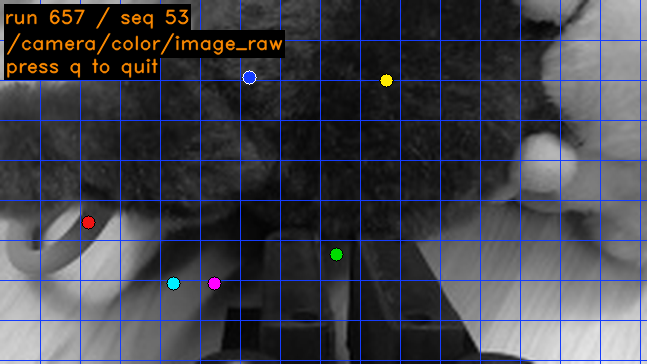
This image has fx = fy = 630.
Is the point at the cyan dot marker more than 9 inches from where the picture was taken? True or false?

False

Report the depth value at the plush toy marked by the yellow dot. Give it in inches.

4.1

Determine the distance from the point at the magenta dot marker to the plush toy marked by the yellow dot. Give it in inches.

1.9

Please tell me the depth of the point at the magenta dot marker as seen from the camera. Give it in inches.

4.6

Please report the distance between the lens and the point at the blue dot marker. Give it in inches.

3.6

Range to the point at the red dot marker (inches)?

4.1

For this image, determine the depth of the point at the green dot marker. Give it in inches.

4.5

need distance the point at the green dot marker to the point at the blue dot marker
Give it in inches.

1.5

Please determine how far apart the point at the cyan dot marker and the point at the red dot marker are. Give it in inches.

0.8

